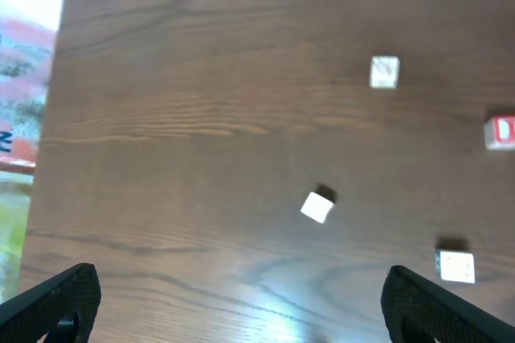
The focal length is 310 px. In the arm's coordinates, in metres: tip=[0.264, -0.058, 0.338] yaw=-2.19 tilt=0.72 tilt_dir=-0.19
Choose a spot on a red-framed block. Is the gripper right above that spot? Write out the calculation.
Red-framed block: pixel (509, 131)
Going straight down, the gripper lands at: (323, 241)
Gap right in the picture ≈ 0.208 m
Gap up in the picture ≈ 0.126 m
Picture right, in the arm's axes = (cos(yaw), sin(yaw)) = (cos(-2.19), sin(-2.19)) = (-0.580, -0.814)
Picture up, in the arm's axes = (-sin(yaw), cos(yaw)) = (0.814, -0.580)
Move = gap right × picture right + gap up × picture up = 0.208 × (-0.580, -0.814) + 0.126 × (0.814, -0.580) = (-0.018, -0.242) m
New position = tip + move = (0.264, -0.058) + (-0.018, -0.242) = (0.246, -0.300) m
Distance to move = √((-0.018)² + (-0.242)²) = 0.243 m
Lined up (within 0.02 m)? 0.243 ≥ 0.02, so no
